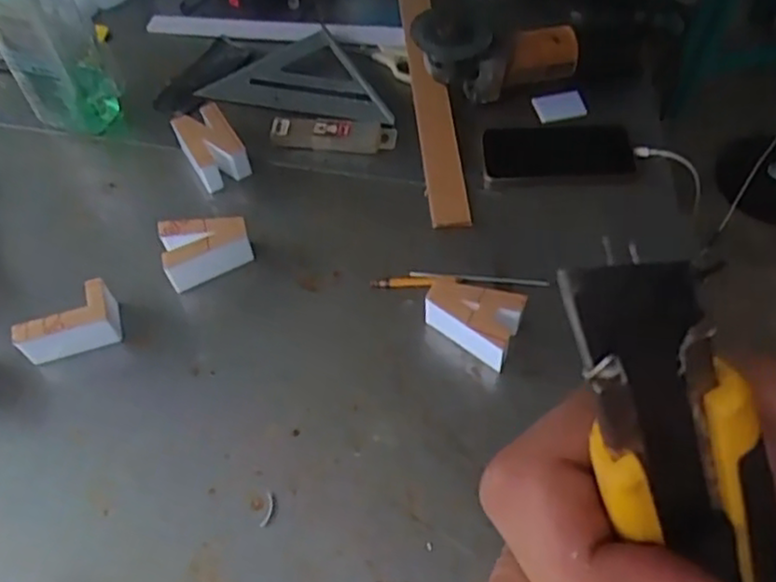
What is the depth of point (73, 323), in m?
0.641
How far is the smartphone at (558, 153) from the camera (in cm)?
77.3
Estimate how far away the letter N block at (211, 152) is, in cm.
78.4
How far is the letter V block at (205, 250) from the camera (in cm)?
70.6
